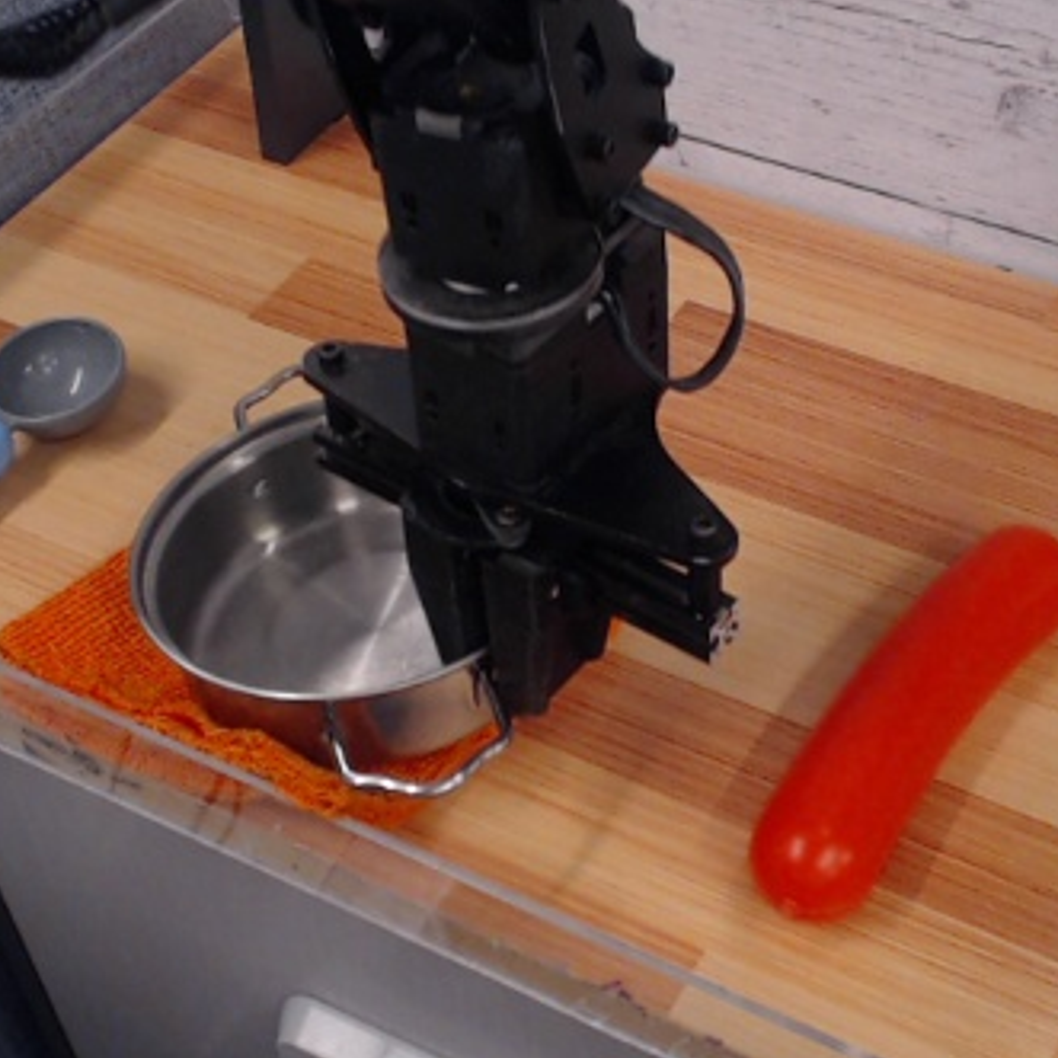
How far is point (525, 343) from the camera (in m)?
0.343
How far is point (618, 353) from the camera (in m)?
0.371
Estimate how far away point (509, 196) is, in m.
0.323
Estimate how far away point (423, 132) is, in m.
0.322
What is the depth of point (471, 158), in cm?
32.1
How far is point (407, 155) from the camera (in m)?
0.327
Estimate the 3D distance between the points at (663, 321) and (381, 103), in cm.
8.2
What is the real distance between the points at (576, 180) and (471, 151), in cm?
1.8
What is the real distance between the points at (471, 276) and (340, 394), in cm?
6.6
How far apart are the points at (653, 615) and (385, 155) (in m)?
0.103
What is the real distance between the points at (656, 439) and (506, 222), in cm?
6.6
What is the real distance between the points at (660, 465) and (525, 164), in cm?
7.5
